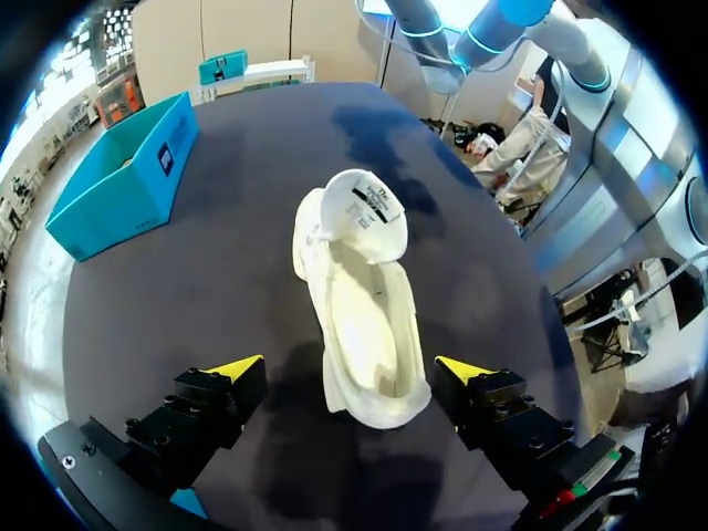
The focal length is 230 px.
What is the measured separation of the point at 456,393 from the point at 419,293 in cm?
22.8

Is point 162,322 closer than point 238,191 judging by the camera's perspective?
Yes

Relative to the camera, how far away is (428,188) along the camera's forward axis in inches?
16.08

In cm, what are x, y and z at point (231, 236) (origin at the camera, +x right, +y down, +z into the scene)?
(-17.6, -5.1, 31.0)

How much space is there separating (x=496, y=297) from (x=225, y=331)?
382mm

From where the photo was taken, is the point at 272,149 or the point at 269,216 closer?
the point at 269,216

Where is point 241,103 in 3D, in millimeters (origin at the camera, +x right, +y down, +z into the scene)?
(-359, -548, 556)

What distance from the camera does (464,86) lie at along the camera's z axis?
164.8cm

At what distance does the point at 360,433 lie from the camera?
0.211m

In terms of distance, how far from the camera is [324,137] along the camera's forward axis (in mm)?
459

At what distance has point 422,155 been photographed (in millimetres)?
467

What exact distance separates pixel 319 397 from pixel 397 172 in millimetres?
403

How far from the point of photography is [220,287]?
271 mm

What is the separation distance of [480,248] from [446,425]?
0.281 metres

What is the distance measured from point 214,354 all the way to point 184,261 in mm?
149

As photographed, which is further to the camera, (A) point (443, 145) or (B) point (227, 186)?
(A) point (443, 145)

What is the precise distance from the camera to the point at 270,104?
0.550 m

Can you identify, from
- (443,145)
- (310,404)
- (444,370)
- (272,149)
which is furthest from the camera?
(443,145)

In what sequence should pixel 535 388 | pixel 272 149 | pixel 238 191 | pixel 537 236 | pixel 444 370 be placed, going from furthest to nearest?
pixel 537 236 → pixel 272 149 → pixel 238 191 → pixel 535 388 → pixel 444 370

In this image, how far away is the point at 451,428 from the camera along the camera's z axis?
217 millimetres

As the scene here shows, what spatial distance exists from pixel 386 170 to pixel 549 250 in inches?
22.04

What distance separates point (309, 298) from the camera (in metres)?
0.281

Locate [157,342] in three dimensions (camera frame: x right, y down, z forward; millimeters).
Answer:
(-257, 94, 220)
